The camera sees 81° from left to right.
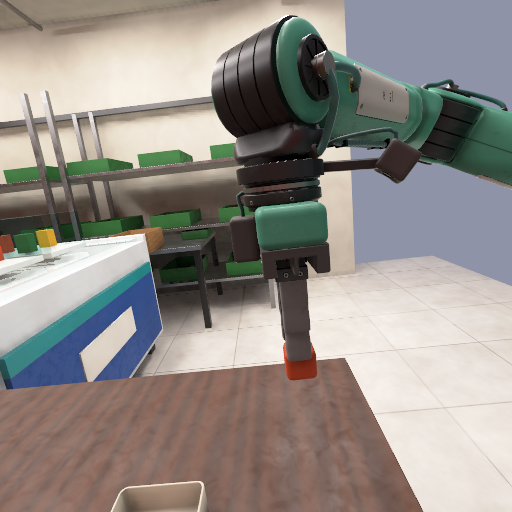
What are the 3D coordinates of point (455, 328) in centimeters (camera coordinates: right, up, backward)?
(159.5, -58.0, -240.3)

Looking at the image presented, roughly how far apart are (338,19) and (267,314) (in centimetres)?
338.7

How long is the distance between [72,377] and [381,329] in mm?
2210

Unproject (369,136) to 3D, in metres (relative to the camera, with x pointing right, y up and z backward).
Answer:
(0.121, 0.127, -0.320)

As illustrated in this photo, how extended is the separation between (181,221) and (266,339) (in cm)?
148.3

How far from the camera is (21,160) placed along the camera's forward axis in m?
3.760

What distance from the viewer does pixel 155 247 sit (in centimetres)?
269.5

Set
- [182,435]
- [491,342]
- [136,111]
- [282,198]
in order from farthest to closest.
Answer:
[136,111], [491,342], [182,435], [282,198]

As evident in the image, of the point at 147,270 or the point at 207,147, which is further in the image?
the point at 207,147

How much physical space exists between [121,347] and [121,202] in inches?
99.91

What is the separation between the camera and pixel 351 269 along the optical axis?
403.7 cm

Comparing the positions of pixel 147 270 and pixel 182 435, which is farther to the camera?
pixel 147 270

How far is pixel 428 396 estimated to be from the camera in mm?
1717

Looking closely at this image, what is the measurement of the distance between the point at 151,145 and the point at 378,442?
154.73 inches

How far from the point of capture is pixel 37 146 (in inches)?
112.68

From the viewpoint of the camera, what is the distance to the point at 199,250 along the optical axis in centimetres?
273.9

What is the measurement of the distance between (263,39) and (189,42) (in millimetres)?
4082

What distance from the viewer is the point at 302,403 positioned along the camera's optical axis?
22.21 inches

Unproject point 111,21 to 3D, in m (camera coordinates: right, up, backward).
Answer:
(-1.643, 2.667, -3.418)

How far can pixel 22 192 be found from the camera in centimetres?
384.6

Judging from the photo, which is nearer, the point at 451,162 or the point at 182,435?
the point at 451,162

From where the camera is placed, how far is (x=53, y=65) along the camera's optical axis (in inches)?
138.65

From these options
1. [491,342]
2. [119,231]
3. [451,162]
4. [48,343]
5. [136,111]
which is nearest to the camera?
[451,162]
